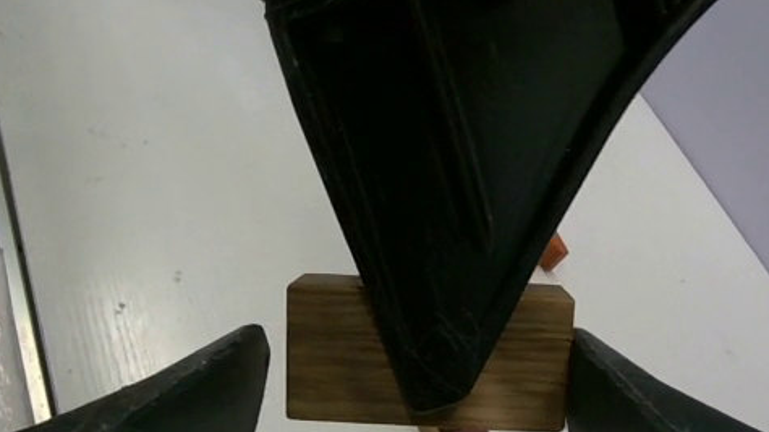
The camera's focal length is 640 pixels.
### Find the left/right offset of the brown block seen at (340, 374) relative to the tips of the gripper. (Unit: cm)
1.4 left

